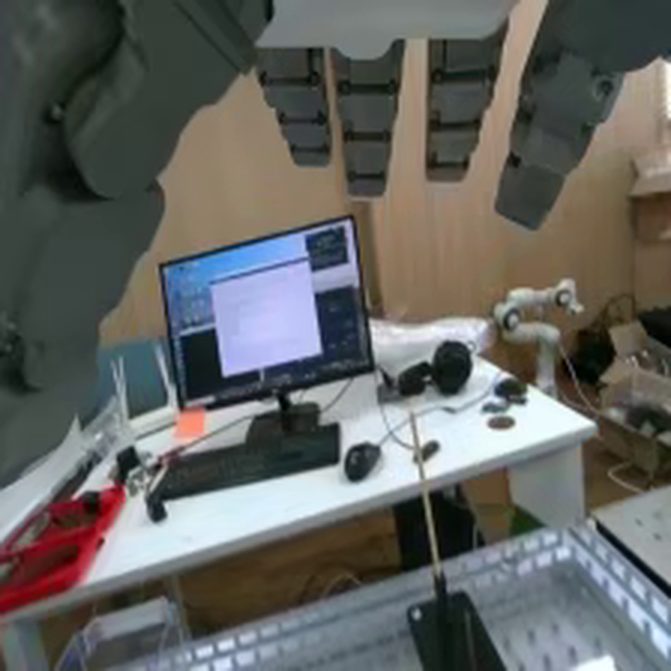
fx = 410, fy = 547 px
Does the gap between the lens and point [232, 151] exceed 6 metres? Nope
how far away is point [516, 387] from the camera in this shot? About 1.02 metres
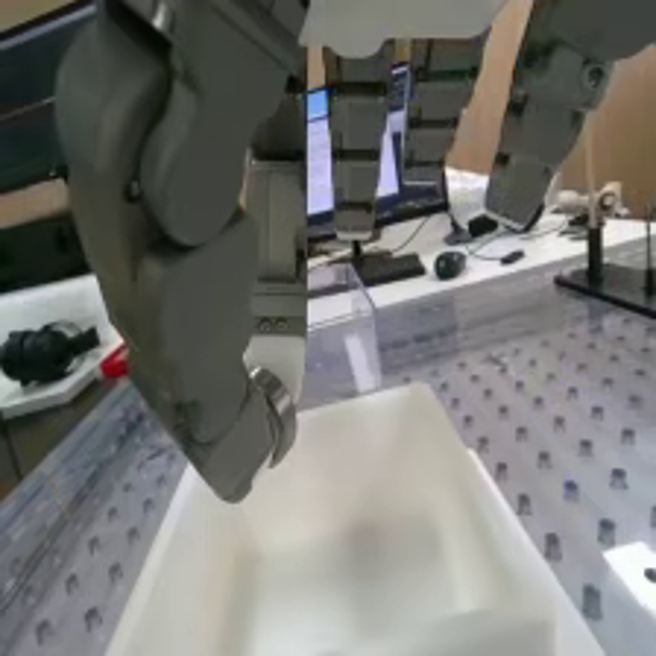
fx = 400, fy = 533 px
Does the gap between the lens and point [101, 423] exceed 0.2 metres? Yep
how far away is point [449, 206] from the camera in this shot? About 1.11 metres
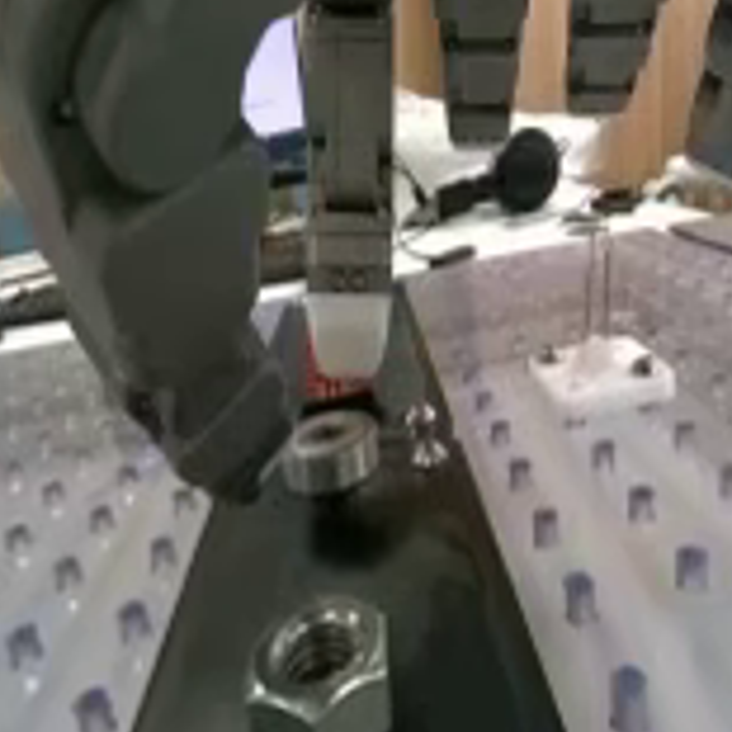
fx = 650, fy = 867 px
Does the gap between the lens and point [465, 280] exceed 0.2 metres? Yep
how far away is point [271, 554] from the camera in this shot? About 0.15 metres
